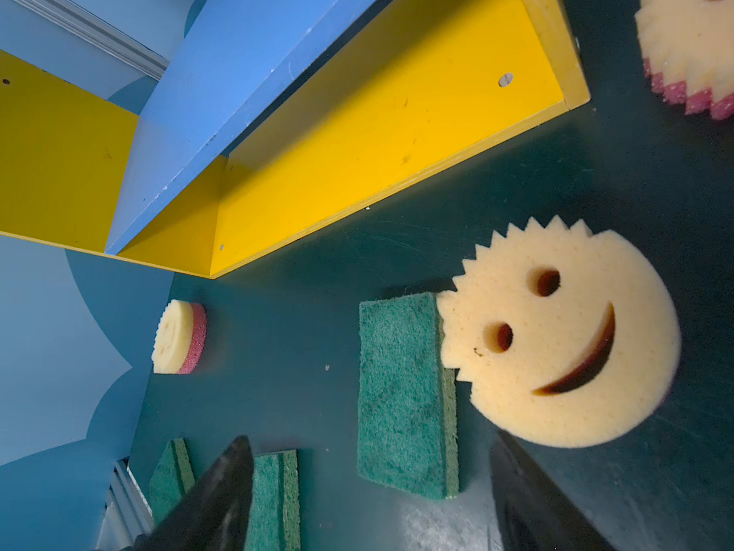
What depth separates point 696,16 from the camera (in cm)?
14.3

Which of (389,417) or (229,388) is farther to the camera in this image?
(229,388)

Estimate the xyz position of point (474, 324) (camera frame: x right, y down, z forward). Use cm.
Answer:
(5.9, 2.4, 18.5)

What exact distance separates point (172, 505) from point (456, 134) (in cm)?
50.0

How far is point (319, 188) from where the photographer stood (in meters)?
0.357

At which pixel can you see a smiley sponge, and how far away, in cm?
[556, 341], 15.6 cm

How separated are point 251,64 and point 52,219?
0.354m

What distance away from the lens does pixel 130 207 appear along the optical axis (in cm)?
37.0

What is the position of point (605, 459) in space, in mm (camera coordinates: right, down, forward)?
(116, 83, 168)

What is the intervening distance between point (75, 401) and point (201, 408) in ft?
1.117

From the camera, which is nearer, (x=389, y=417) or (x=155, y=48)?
(x=389, y=417)

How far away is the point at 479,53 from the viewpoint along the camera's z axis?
0.247 m

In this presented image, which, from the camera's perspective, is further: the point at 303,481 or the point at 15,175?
the point at 15,175

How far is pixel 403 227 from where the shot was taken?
11.08 inches

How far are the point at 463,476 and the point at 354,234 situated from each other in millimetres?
201

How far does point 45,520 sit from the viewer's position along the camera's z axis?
0.600 m

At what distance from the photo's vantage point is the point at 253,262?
0.446 metres

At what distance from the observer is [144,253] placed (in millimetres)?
444
